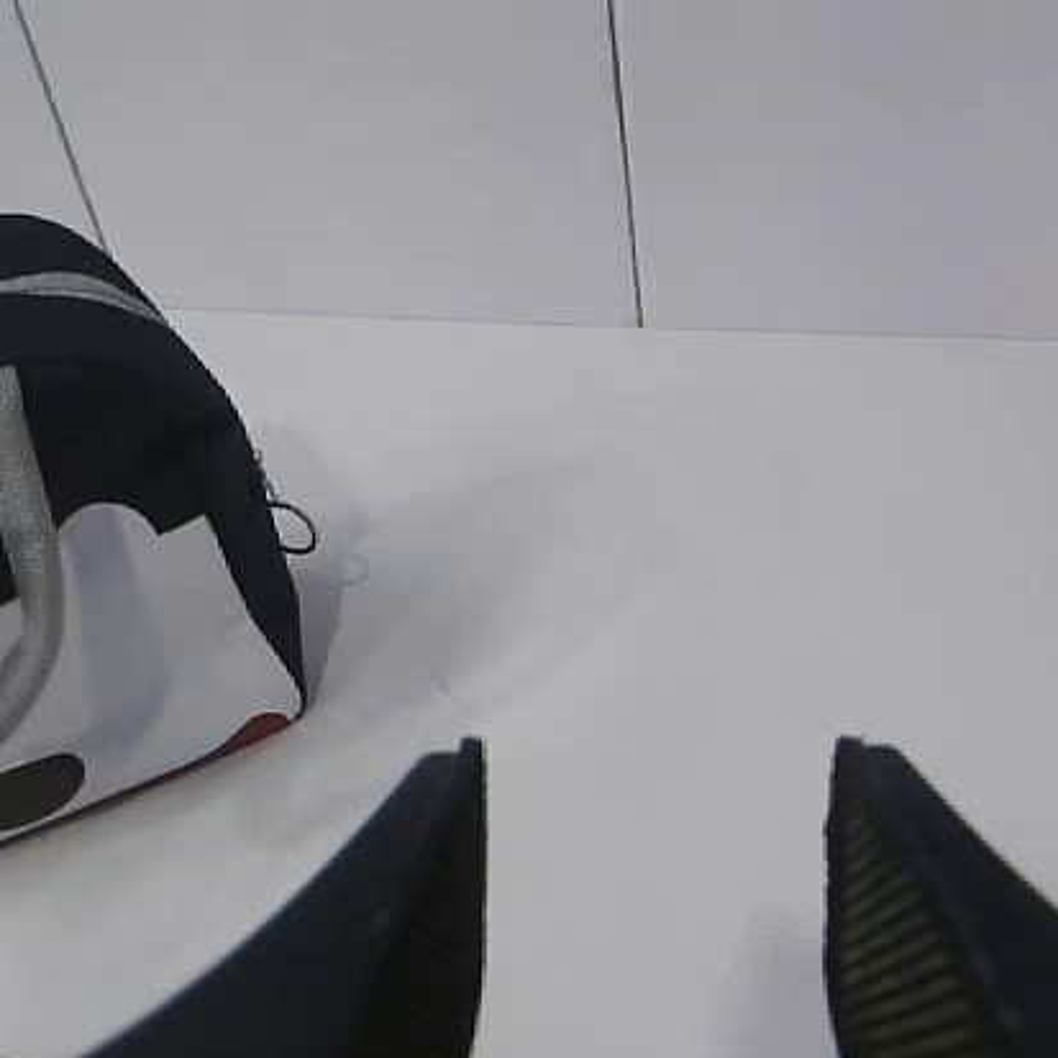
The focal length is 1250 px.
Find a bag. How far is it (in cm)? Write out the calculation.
Position in the image: (67, 608)
Edges: (70, 234), (70, 813)
Size in the image = 813 - 234 = 579 px
True size: about 22.7 cm
Depth = focal length * true size / size in the image = 1250 * 22.7 / 579 = 49.0 cm
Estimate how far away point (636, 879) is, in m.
0.477
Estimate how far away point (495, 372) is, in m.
0.821
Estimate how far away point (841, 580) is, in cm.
61.4
